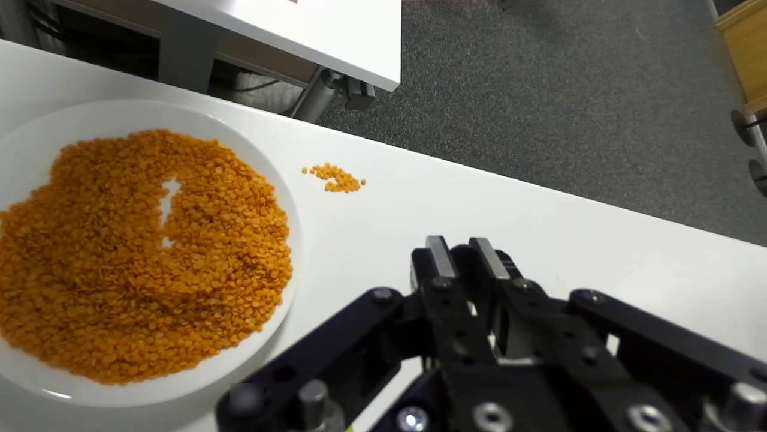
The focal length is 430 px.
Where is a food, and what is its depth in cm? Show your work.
Position in the image: (123, 306)
Opposite edges: (131, 134), (153, 376)
Apparent span = √((153 - 131)² + (376 - 134)²) = 243 px
Physical span ≈ 14.7 cm
Depth = focal length × physical span / apparent span = 430 × 14.7 / 243 = 26.0 cm
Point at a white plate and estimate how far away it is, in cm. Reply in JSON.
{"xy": [105, 119], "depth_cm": 26.7}
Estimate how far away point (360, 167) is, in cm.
37.5
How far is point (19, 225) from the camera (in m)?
0.23
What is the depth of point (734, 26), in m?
2.91
